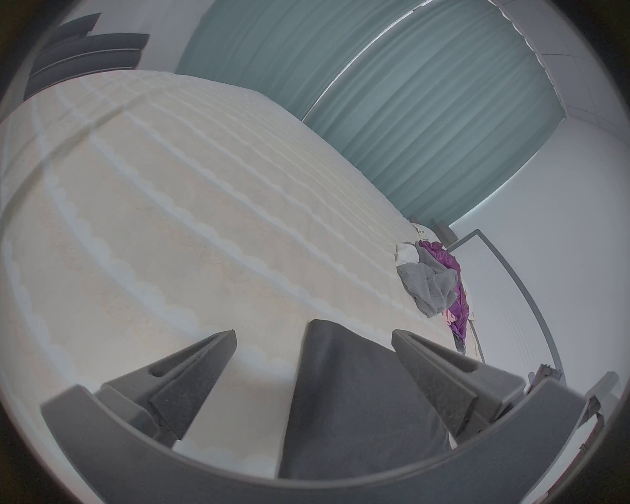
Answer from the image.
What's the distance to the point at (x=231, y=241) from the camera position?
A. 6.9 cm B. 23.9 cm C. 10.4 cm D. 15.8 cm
D.
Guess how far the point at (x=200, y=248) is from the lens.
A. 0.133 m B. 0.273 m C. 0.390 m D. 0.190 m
A.
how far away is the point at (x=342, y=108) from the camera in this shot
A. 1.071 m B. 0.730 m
A.
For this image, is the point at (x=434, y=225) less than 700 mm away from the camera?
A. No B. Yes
A.
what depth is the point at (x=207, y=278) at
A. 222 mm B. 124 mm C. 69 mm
B.
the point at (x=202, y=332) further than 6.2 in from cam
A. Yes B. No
B.
